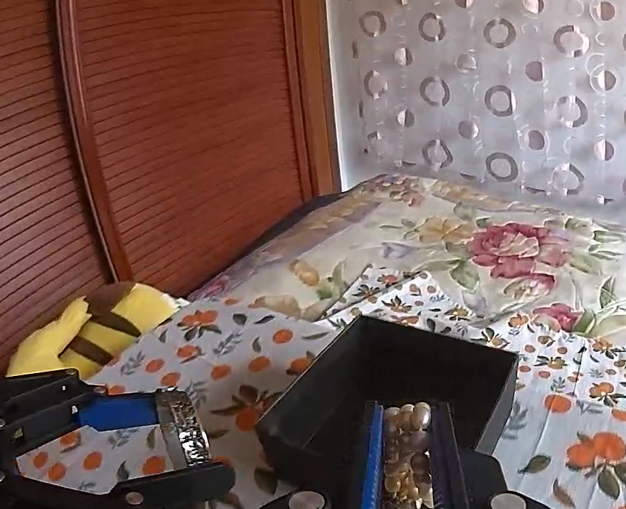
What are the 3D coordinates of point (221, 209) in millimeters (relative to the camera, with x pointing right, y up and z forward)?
(-250, 122, 1195)

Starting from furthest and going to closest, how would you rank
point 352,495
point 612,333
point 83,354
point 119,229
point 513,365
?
1. point 119,229
2. point 612,333
3. point 83,354
4. point 513,365
5. point 352,495

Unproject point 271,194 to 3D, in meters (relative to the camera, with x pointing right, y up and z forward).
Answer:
(-0.128, 0.180, 1.344)

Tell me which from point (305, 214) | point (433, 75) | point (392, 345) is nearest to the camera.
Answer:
point (392, 345)

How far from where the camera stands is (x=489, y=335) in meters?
0.714

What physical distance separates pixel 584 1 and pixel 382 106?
1.134 metres

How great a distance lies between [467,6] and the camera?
1729 mm

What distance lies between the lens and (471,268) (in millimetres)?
1011

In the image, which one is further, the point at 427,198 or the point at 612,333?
the point at 427,198

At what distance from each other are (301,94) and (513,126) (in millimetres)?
1070

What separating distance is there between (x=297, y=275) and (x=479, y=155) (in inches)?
55.60

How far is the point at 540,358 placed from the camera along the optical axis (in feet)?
2.261

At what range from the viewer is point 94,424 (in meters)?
0.201

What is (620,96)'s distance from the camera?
148.2 centimetres

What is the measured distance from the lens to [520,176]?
75.91 inches

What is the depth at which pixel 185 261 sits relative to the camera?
1113mm

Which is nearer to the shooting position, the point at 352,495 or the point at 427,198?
the point at 352,495

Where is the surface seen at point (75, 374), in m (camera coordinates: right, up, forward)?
(-0.137, -0.062, 0.222)

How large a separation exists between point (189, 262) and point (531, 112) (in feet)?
5.149

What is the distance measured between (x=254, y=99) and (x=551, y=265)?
90.5 centimetres

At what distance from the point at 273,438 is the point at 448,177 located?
82.44 inches

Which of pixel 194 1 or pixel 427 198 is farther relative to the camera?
pixel 427 198

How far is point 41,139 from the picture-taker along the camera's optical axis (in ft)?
2.552
